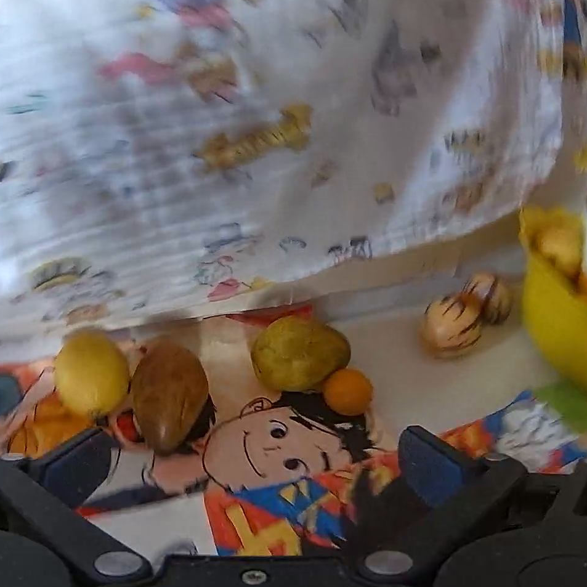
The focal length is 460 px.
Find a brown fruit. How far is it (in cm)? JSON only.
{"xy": [169, 385], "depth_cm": 28.4}
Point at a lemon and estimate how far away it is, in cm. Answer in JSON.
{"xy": [90, 366], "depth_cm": 29.6}
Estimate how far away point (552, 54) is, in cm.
27.0
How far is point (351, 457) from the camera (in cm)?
28.9
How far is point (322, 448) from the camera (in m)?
0.30
